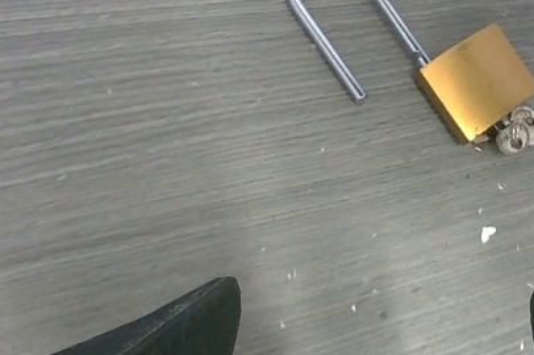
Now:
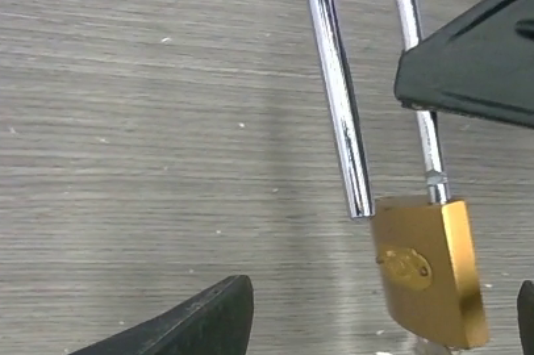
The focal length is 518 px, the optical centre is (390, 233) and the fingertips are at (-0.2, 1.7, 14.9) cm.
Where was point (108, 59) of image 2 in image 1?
[174, 4]
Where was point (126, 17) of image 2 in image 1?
out of view
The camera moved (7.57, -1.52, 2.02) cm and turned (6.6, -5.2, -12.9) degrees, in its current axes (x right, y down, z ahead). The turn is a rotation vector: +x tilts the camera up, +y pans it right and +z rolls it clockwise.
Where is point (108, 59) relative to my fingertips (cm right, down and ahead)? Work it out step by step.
Match in image 1: (174, 4)
Lens distortion: small
Without the rotation = (174, 4) rotated by (-6.6, 5.2, 12.9) degrees = (281, 43)
Parallax in x = 281 − 108 = 173 px
Pixels from centre = 281 − 390 = -109 px
Depth = (focal length × move right − pixels from centre × move ahead) / parallax = (518 × 7.57 − (-109) × 2.02) / 173 = (3921.26 − (-220.18)) / 173 = 4141.44 / 173 = 23.9 cm
Right of the camera ≈ -13.2 cm
Down from the camera ≈ -8.1 cm
From the fingertips = (right, down, depth) − fingertips = (-13.2, -8.1, 23.9) − (-0.2, 1.7, 14.9) = (-13.0, -9.8, 9.0) cm
Between the fingers? no
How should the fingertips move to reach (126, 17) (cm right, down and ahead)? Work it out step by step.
Match in image 1: out of view, so can't triangulate
Depth ≈ 24.2 cm
Right of the camera ≈ -12.5 cm
Down from the camera ≈ -10.2 cm
From the fingertips = (right, down, depth) − fingertips = (-12.5, -10.2, 24.2) − (-0.2, 1.7, 14.9) = (-12.3, -11.9, 9.3) cm
Between the fingers? no
